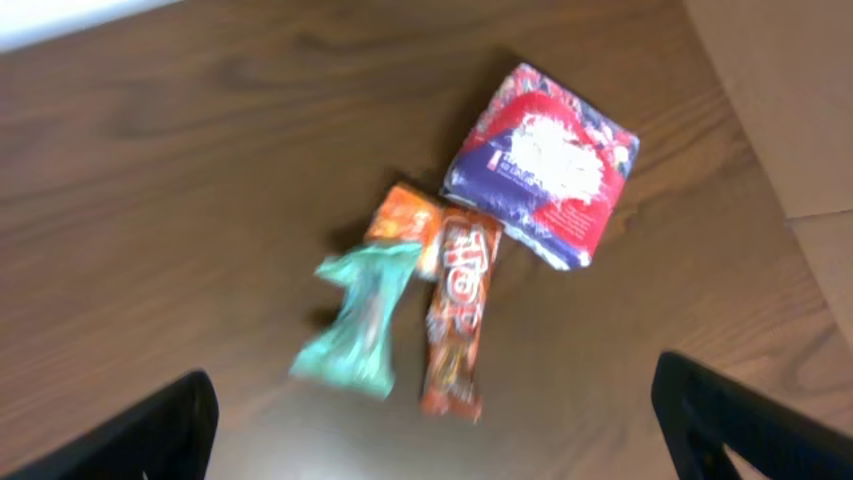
The lateral shift required before the jaws line up with the teal wrapper at <355, 327> is 53 millimetres to the left.
The lateral shift required before the jaws line up with the purple pack at <541, 168> is 93 millimetres to the right.
The lateral shift required before the jaws line up with the bar at <455, 320> is 25 millimetres to the right.
